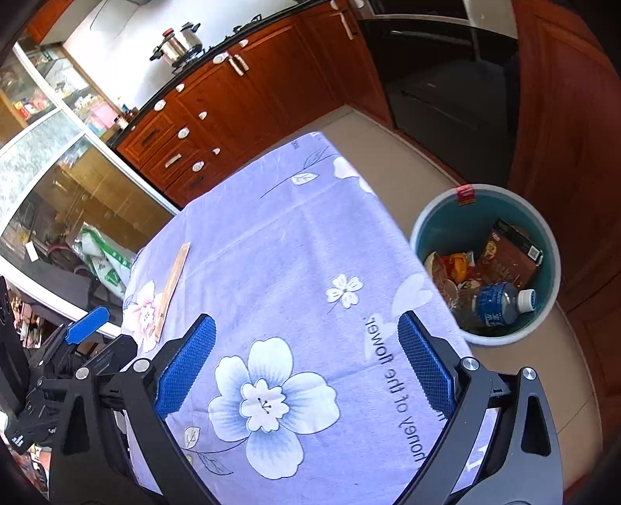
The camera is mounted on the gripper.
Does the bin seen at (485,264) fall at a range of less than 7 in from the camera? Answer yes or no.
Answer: no
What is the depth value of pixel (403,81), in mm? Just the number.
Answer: 595
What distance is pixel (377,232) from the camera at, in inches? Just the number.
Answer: 10.4
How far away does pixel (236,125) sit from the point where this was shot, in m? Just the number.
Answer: 1.145
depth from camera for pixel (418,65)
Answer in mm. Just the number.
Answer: 463
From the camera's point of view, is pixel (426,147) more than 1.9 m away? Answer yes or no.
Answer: no
